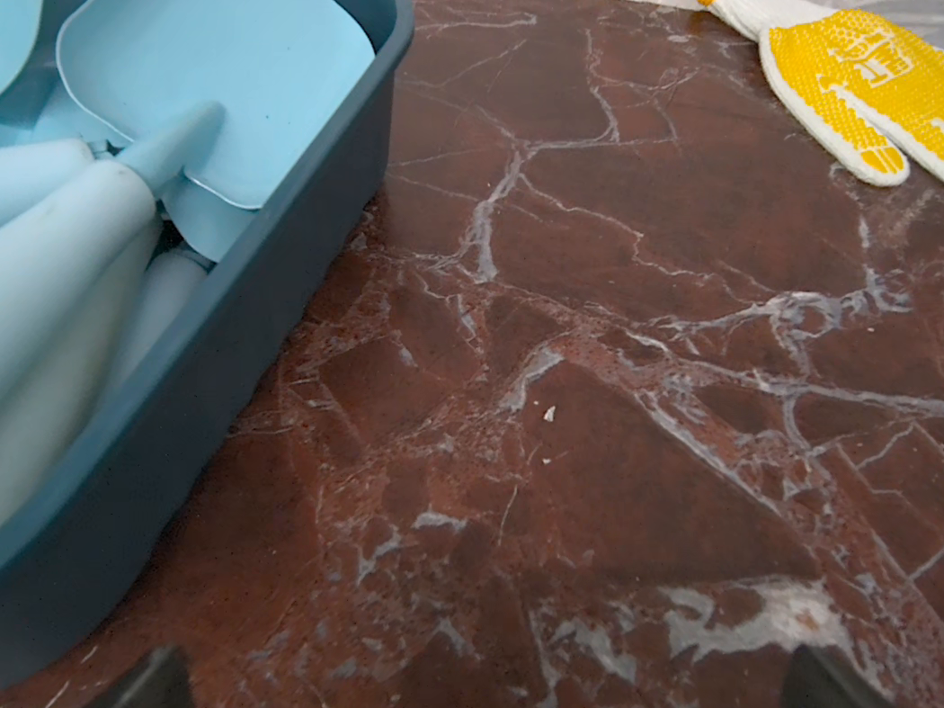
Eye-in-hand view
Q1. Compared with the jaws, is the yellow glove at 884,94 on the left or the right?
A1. right

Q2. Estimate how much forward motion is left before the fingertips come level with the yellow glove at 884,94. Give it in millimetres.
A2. 279

